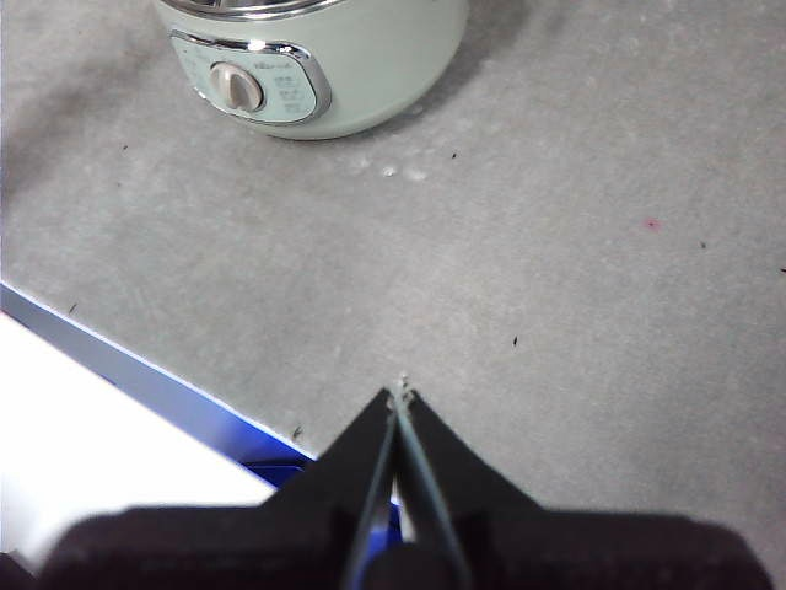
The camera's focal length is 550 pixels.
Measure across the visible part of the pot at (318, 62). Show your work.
Physical size ≈ 20.1 cm
Edge pixels: (183, 70), (443, 70)
Size in pixels = 443 - 183 = 260 px
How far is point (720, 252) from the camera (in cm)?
38.2
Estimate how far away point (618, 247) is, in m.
0.395
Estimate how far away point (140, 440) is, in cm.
38.1
